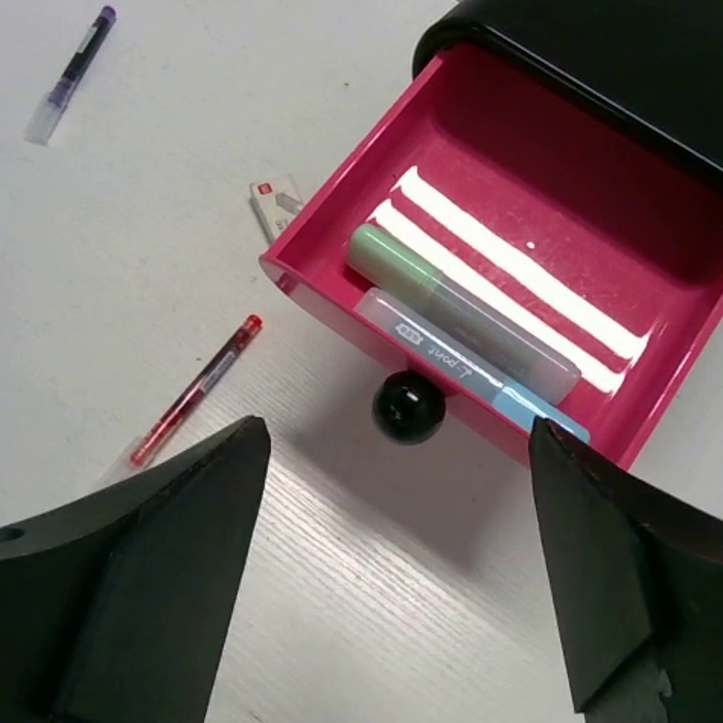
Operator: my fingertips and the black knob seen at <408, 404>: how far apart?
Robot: 9.0 centimeters
